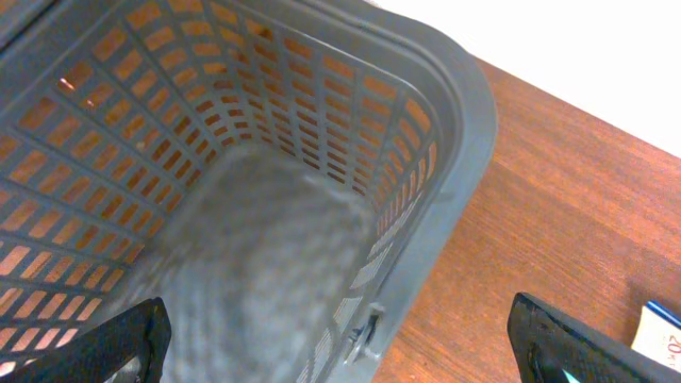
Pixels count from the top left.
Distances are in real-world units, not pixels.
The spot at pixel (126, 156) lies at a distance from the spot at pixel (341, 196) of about 23.4 cm.
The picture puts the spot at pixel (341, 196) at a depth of 43.4 cm.
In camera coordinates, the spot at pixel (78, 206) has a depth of 30.2 cm.
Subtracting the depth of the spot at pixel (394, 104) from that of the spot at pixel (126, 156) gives 8.5 cm.
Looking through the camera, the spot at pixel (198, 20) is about 28.7 cm away.
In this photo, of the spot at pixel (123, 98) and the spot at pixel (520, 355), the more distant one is the spot at pixel (123, 98).
